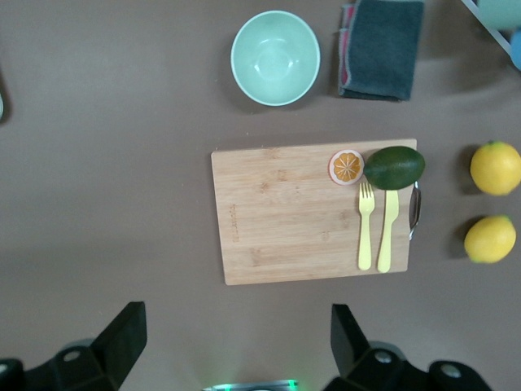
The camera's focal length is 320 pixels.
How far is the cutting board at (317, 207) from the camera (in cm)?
57.3
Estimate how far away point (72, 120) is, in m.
0.491
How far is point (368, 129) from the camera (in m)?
0.509
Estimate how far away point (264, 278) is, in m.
0.564
